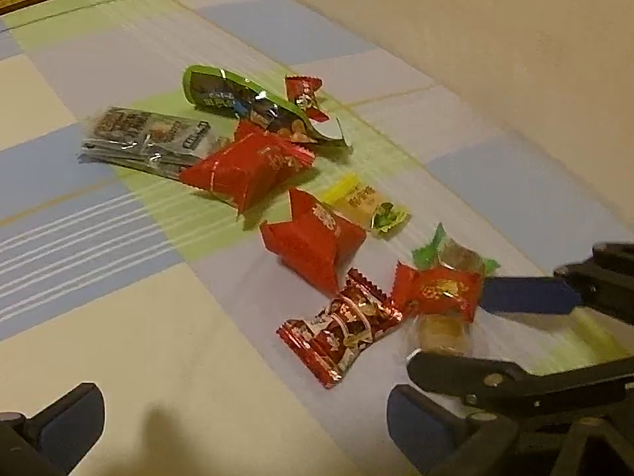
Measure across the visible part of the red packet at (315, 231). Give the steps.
Physical size ~ 3.4 cm
Edge pixels: (292, 268), (330, 210)
Apparent size = sqrt((330 - 292)**2 + (268 - 210)**2) = 69 px
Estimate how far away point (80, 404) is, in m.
0.12
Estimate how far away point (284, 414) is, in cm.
19.9
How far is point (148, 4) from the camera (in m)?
0.46
